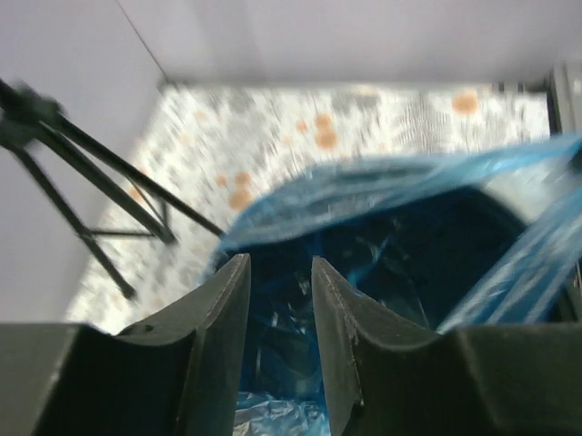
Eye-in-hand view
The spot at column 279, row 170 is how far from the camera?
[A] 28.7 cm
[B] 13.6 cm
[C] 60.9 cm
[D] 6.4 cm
C
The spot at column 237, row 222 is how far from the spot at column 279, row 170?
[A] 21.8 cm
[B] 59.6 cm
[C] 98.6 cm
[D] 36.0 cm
D
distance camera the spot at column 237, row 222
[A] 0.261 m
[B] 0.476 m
A
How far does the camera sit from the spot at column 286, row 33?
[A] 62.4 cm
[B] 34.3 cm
A
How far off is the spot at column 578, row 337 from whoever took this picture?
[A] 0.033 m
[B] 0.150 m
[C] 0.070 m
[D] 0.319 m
A
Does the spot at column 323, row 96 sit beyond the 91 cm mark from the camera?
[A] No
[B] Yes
A
